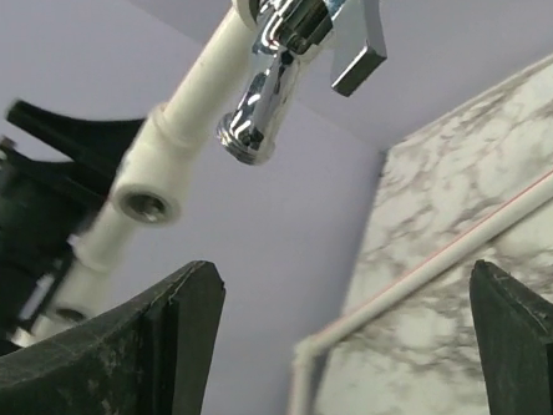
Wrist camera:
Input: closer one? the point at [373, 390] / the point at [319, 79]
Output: point at [373, 390]
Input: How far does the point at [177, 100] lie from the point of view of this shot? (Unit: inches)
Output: 11.6
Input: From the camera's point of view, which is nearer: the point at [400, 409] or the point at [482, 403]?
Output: point at [482, 403]
